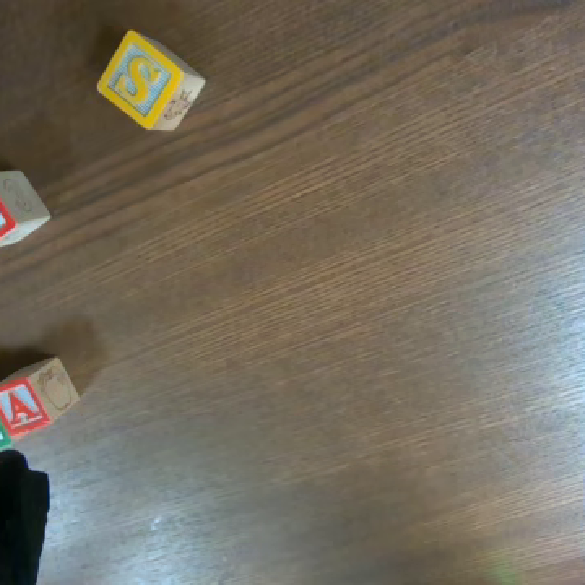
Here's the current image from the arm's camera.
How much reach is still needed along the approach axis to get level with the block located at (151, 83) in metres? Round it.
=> About 0.17 m
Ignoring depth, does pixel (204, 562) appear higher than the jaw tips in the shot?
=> No
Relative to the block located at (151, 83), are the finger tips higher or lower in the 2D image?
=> Lower
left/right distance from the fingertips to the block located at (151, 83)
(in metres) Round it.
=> 0.06 m left
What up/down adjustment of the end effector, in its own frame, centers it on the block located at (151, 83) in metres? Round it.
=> 0.06 m up
